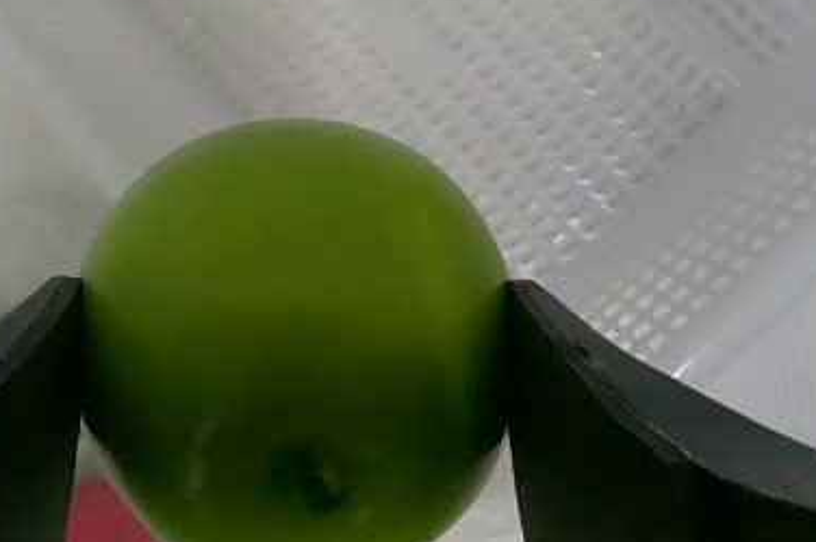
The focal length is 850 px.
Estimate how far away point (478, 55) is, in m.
0.409
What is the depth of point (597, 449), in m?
0.099
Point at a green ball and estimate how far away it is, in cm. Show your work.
Position in the image: (296, 280)
Edges: (87, 354), (500, 354)
Size in pixels = 500 − 87 = 413 px
Physical size ≈ 6.2 cm
Distance = focal length × physical size ÷ size in pixels = 850 × 6.2 ÷ 413 = 12.8 cm
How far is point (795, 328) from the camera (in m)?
0.393
